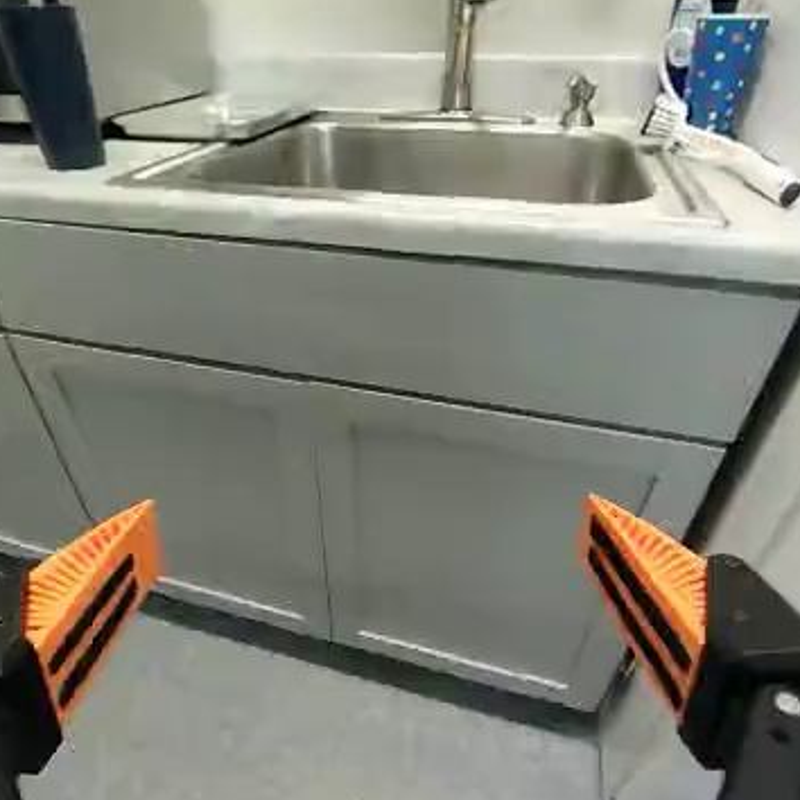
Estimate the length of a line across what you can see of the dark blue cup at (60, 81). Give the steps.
Physical size ≈ 8.3 cm
Opposite edges: (18, 94), (89, 73)
Size in pixels = √((89 − 18)² + (94 − 73)²) = 74 px
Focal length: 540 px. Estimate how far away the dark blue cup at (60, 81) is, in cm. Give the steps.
Depth = focal length × physical size / size in pixels = 540 × 8.3 / 74 = 60.6 cm
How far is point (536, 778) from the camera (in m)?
0.850
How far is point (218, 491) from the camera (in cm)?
82.8
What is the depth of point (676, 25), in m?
0.783
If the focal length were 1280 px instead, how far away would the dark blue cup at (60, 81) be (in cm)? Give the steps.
Depth = focal length × physical size / size in pixels = 1280 × 8.3 / 74 = 143.6 cm
